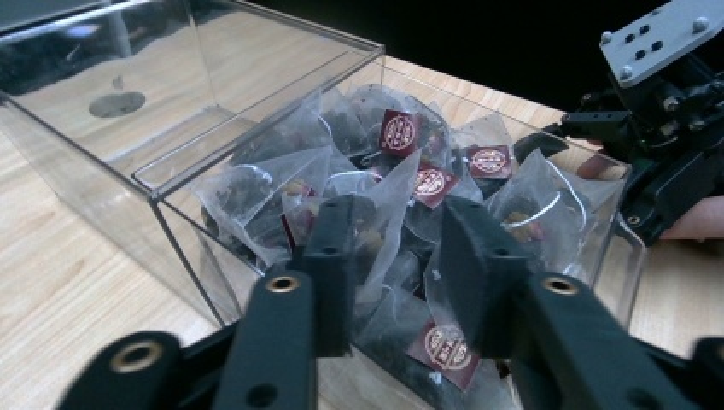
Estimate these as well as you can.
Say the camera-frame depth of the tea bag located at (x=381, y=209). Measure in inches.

5 in.

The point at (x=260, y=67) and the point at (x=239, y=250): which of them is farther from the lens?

The point at (x=260, y=67).

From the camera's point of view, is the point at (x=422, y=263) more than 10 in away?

No.

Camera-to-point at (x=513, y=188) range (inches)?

6 in.

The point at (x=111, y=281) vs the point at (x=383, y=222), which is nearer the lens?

The point at (x=383, y=222).

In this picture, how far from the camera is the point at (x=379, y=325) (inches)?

5 in.

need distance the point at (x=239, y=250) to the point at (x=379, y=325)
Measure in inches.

2 in.

